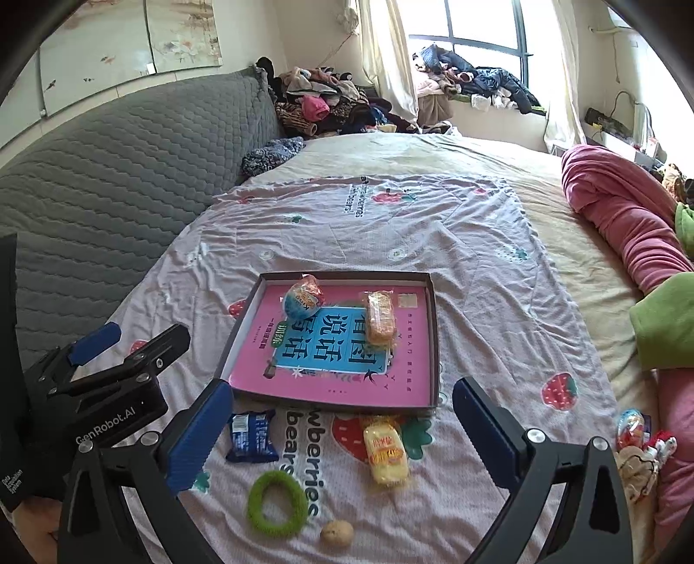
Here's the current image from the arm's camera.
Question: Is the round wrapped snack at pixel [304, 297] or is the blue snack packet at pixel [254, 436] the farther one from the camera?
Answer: round wrapped snack

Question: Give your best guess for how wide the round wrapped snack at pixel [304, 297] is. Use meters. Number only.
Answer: 0.069

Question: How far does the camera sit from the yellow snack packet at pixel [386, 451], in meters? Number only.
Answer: 0.254

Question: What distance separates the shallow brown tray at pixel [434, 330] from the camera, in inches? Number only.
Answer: 14.2

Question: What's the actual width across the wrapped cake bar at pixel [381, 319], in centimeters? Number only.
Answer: 4.2

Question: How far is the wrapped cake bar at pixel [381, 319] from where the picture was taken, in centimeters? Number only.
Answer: 37.6

